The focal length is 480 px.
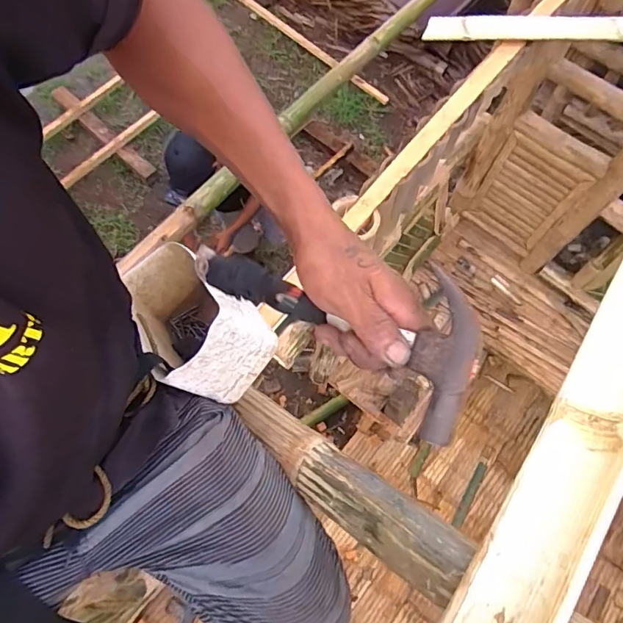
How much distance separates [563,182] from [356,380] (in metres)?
1.174

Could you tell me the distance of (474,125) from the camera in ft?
6.584

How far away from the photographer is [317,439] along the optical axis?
559 millimetres

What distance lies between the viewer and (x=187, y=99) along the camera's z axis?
1.145 ft

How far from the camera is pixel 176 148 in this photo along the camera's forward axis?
173.0 cm

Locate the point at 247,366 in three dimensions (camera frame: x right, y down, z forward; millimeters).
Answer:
(-74, 65, 559)

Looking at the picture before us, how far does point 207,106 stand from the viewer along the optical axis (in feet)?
1.121

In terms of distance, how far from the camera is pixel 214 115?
0.342m

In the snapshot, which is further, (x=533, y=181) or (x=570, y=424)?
(x=533, y=181)

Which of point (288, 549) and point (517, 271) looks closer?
point (288, 549)

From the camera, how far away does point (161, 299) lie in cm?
66.1

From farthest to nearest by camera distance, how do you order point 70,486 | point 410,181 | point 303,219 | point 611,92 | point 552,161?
point 552,161, point 611,92, point 410,181, point 70,486, point 303,219

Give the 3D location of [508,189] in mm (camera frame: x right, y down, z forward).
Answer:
(869, -538, 2116)

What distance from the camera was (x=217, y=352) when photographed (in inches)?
20.44

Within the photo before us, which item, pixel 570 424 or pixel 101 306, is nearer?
pixel 101 306

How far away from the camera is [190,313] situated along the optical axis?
2.239 ft

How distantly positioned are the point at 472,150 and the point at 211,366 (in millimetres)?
1873

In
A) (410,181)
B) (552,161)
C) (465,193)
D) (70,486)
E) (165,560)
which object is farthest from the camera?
(465,193)

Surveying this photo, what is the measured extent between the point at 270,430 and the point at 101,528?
0.701 ft

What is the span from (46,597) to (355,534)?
0.290 m

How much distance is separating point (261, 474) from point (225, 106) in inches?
14.64

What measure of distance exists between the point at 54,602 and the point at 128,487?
0.111 m

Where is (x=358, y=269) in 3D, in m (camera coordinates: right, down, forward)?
(0.030, -0.027, 0.308)
